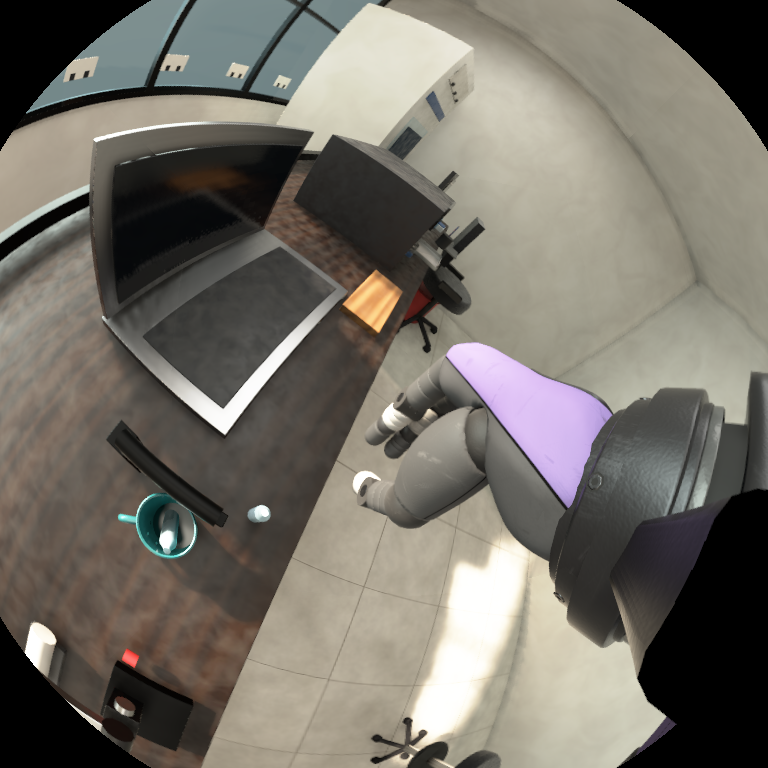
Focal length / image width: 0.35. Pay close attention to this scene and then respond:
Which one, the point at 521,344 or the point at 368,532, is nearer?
the point at 368,532

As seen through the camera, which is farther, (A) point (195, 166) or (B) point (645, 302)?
(B) point (645, 302)

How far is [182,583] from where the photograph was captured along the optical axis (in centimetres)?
24.4

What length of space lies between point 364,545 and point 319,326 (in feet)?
3.98

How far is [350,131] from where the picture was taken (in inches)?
47.01

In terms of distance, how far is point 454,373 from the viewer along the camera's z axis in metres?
0.11

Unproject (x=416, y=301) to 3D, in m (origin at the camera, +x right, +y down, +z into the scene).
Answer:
(0.303, -0.769, 2.433)

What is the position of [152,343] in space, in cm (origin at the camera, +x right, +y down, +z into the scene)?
(-41.7, -7.3, 35.9)

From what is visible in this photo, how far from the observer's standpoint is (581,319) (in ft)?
8.71

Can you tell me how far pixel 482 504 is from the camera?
6.586ft

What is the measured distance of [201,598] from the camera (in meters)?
0.25

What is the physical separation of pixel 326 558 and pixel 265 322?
1.18 m

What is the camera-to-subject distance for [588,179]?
160.5 cm

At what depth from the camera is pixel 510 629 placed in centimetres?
146.9

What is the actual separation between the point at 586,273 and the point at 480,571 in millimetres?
3170

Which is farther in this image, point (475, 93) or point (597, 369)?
point (597, 369)

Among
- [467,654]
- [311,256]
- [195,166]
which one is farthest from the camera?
[467,654]

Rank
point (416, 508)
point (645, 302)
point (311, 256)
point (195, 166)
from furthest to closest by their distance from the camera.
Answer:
point (645, 302)
point (311, 256)
point (195, 166)
point (416, 508)

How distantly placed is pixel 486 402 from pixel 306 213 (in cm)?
113.4

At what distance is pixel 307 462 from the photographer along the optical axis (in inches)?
18.90

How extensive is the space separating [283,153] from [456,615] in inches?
94.99

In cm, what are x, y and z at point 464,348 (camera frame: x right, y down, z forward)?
(3.6, -1.6, 11.6)

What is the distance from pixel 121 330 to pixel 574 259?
11.362 feet
